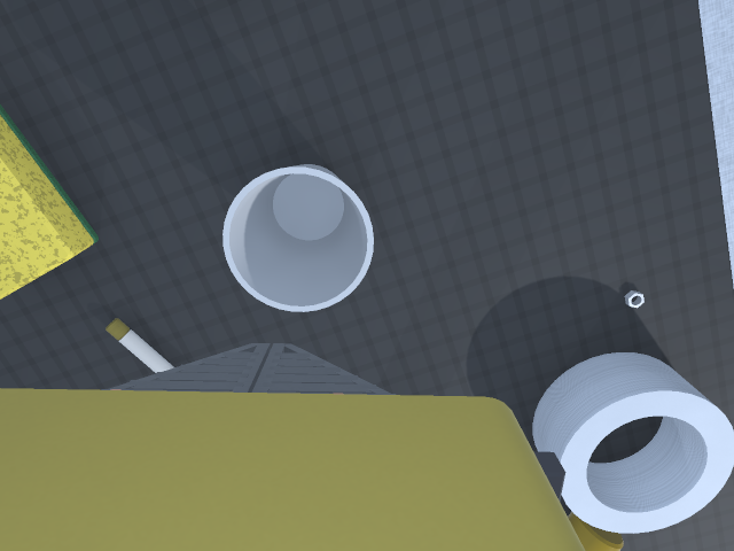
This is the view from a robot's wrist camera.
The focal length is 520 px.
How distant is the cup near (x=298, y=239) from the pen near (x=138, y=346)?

About 129 mm

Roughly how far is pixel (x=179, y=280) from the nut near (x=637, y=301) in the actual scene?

About 300 mm

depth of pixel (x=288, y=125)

About 302 mm

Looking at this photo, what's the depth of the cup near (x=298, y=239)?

About 321 mm

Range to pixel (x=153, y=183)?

About 309 mm

